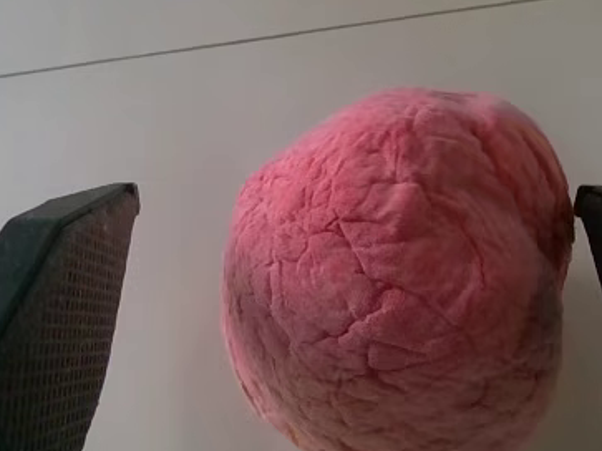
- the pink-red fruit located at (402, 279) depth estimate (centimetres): 8.1
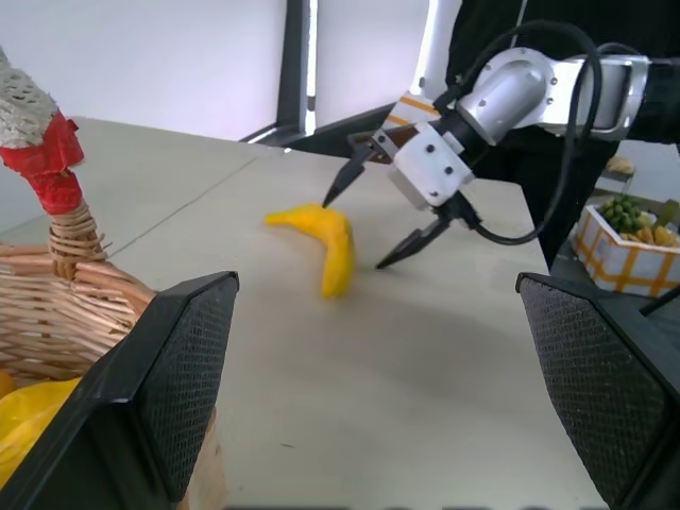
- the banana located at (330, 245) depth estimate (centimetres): 36.6
